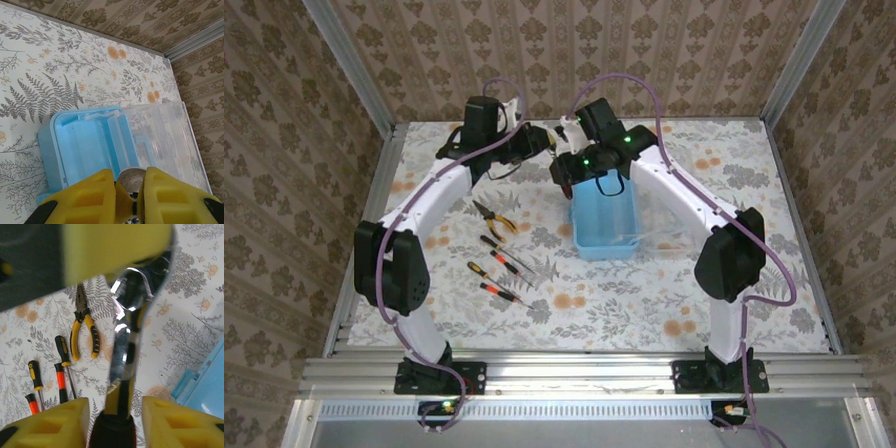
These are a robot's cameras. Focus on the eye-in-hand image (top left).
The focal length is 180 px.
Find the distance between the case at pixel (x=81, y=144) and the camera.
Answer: roughly 35.6 cm
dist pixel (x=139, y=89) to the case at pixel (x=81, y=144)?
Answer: roughly 26.5 cm
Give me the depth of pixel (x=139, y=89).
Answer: roughly 53.9 cm
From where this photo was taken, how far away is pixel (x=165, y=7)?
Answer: roughly 47.4 cm
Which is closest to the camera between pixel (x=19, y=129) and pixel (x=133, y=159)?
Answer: pixel (x=19, y=129)
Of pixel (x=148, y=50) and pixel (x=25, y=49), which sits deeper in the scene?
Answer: pixel (x=148, y=50)
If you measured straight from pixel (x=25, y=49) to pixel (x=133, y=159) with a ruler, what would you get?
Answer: roughly 28.2 cm
